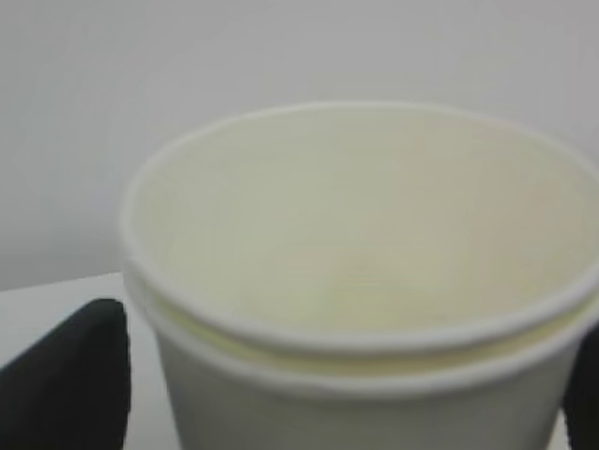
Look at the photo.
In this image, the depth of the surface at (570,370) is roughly 4.5 in.
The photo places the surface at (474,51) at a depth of 10.5 in.
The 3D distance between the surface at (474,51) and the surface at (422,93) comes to 1.0 in.
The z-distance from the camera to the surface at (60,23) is 9.0 in.
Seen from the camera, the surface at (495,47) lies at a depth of 10.5 in.
